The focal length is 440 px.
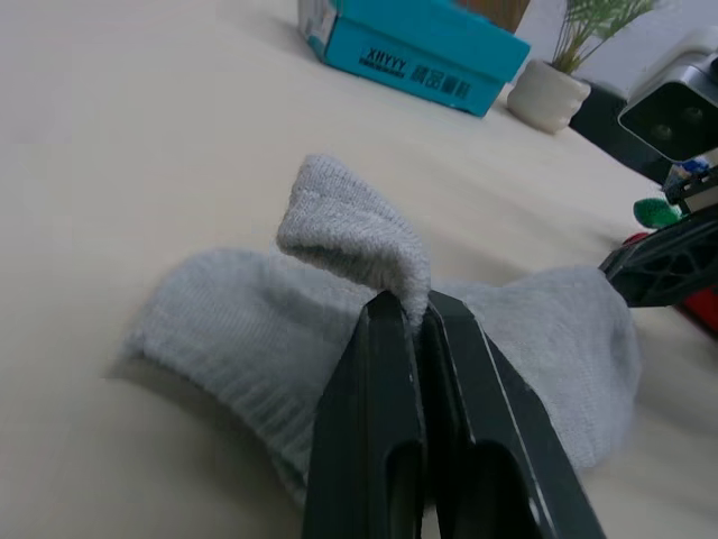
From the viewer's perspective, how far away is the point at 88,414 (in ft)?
0.315

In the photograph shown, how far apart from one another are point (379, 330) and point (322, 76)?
373 mm

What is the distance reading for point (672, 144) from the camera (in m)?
0.204

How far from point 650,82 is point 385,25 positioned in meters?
0.272

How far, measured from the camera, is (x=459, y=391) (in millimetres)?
62

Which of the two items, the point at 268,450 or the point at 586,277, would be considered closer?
the point at 268,450

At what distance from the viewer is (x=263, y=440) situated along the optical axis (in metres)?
0.095

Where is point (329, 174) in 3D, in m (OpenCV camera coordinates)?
(-0.006, -0.019, 0.091)

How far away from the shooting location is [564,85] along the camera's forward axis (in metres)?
0.615

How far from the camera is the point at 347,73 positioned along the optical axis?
0.439m

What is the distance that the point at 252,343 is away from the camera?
108 millimetres

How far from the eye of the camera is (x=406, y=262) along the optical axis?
79 millimetres

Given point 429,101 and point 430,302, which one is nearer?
point 430,302

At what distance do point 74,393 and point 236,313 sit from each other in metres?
0.039

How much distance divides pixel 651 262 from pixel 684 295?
0.021m

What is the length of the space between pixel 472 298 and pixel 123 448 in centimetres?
10.0

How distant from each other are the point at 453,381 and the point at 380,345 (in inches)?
0.47

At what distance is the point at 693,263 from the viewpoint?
0.196m

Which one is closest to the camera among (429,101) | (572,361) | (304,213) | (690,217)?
(304,213)

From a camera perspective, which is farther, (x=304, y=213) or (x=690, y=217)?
(x=690, y=217)

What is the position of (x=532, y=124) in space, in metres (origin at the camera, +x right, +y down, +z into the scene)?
(0.263, -0.219, 0.667)

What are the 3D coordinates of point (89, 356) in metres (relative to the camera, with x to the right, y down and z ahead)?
(-0.063, 0.021, 0.103)

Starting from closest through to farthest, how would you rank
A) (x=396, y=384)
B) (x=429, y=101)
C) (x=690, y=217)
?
1. (x=396, y=384)
2. (x=690, y=217)
3. (x=429, y=101)
